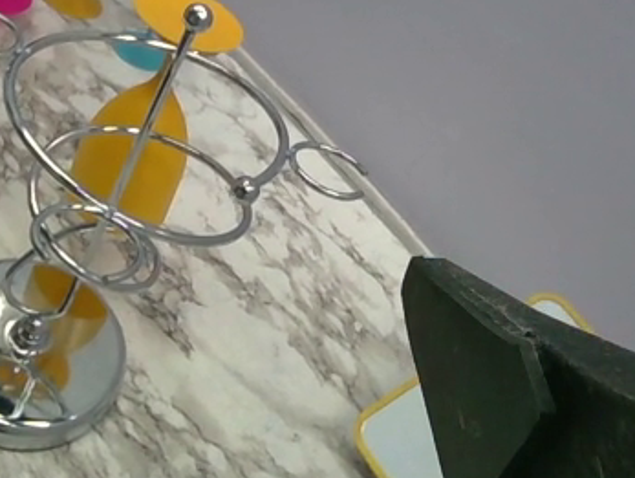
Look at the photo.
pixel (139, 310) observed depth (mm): 582
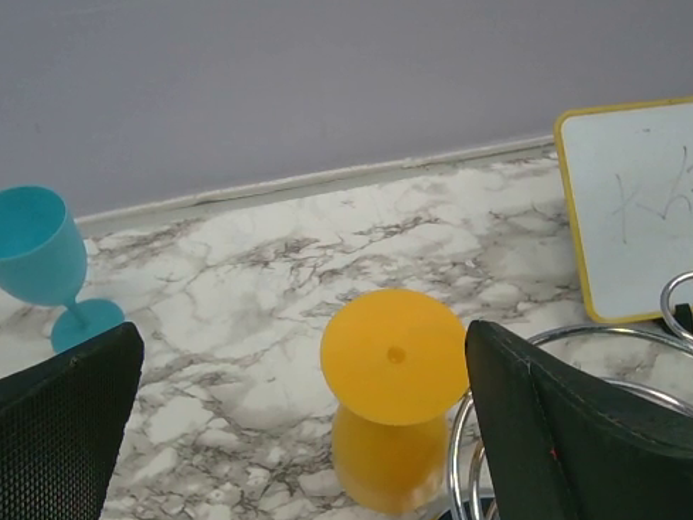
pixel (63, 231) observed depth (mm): 430
